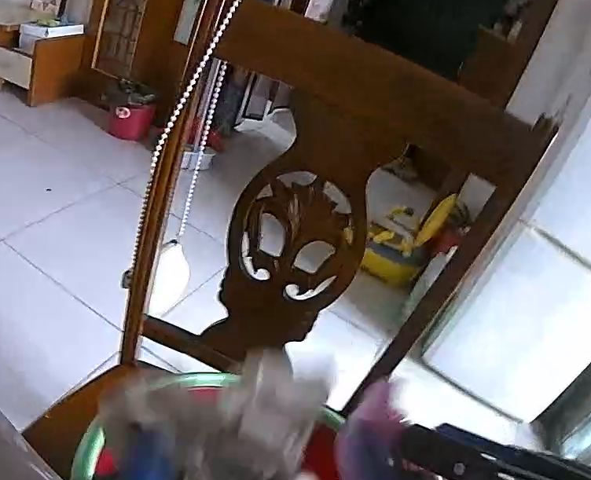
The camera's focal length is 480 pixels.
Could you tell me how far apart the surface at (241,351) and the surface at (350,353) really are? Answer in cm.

93.2 cm.

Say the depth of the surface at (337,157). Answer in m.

0.543 m.

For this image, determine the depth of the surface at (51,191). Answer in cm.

166.4 cm.

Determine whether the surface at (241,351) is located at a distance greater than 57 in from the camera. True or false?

False.

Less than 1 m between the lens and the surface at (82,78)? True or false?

False.

